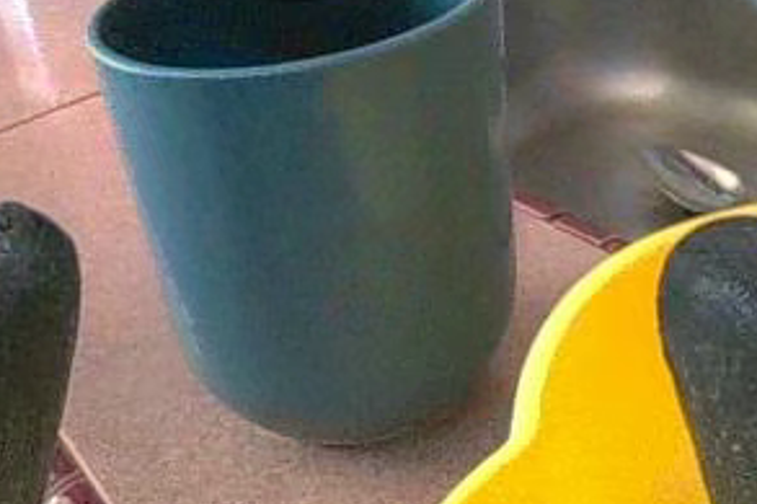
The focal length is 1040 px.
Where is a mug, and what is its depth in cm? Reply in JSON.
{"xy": [311, 146], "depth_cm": 17.8}
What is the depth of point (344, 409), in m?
0.21
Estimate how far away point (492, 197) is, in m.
0.20
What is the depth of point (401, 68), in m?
0.17
